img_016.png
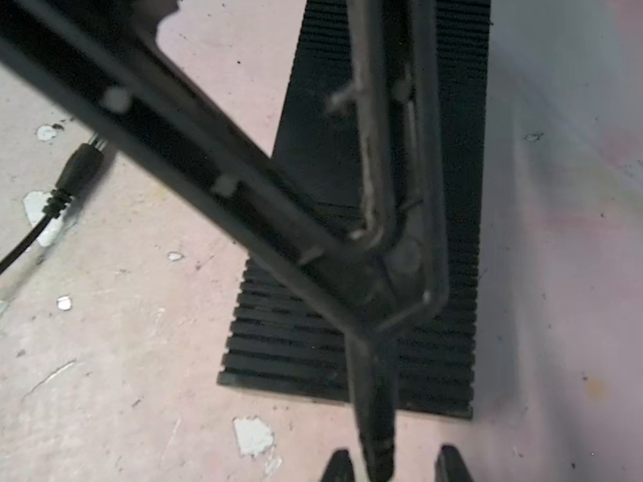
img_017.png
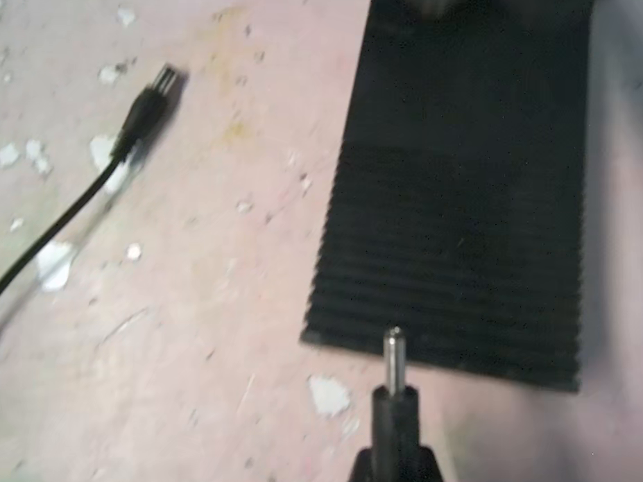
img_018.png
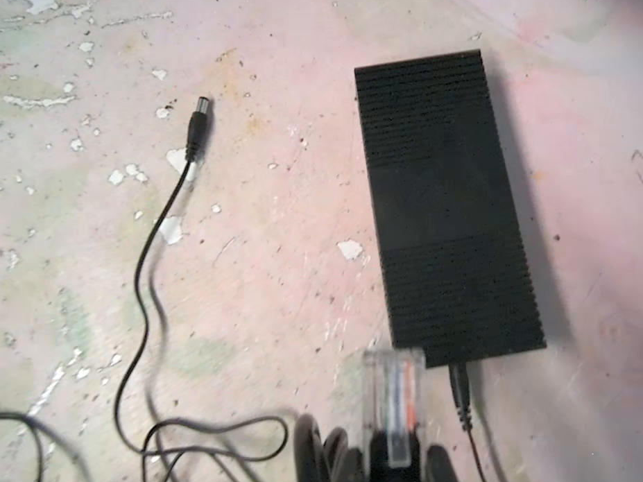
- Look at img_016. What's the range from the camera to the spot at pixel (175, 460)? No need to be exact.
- 0.15 metres
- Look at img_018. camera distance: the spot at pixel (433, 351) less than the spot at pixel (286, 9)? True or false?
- True
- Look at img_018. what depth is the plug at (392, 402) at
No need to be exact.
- 0.09 metres
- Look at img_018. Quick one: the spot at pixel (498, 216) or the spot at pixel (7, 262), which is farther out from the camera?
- The spot at pixel (7, 262)
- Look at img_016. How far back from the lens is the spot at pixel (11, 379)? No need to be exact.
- 0.16 metres
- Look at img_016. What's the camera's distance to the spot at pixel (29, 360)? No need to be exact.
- 0.16 metres
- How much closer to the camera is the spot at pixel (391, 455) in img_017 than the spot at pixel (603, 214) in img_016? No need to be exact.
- 0.07 metres
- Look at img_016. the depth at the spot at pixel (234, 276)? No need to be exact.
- 0.17 metres
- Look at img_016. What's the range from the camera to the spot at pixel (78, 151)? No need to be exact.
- 0.18 metres
